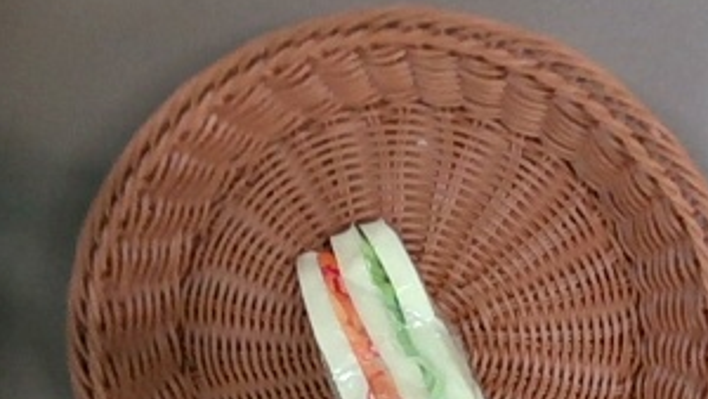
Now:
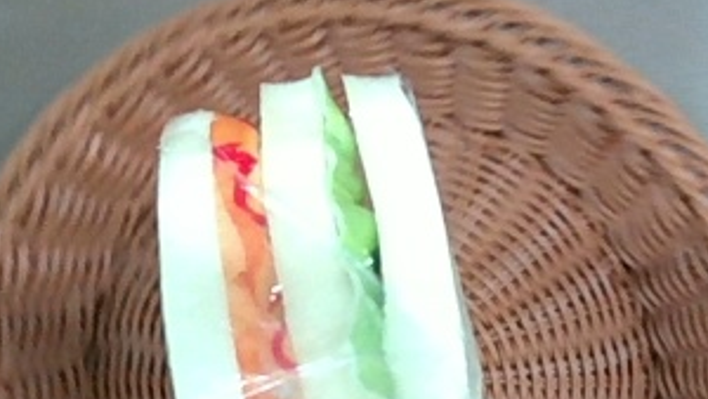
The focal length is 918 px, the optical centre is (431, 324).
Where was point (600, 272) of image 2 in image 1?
[606, 261]
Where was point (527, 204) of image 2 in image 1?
[553, 200]
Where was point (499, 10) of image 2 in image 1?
[548, 51]
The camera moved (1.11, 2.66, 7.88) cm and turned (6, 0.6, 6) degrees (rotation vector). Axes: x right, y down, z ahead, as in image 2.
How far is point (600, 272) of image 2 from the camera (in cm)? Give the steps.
In image 1: (606, 261)
Lens distortion: small
Without the rotation = (606, 261) rotated by (-6, -0.6, -6) degrees = (593, 340)
Disparity in y = 340 - 272 = 68 px
Pixels from centre = 340 - 324 = 16 px
Depth = (focal length * move down - pixels from centre * move ahead) / disparity = (918 * 2.66 - 16 * 7.88) / 68 = (2441.88 - 126.08) / 68 = 2315.8 / 68 = 34.1 cm
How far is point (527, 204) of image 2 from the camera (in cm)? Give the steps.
In image 1: (553, 200)
Lens distortion: small
Without the rotation = (553, 200) rotated by (-6, -0.6, -6) degrees = (534, 285)
Disparity in y = 285 - 204 = 81 px
Pixels from centre = 285 - 324 = -39 px
Depth = (focal length * move down - pixels from centre * move ahead) / disparity = (918 * 2.66 - (-39) * 7.88) / 81 = (2441.88 - (-307.32)) / 81 = 2749.2 / 81 = 33.9 cm
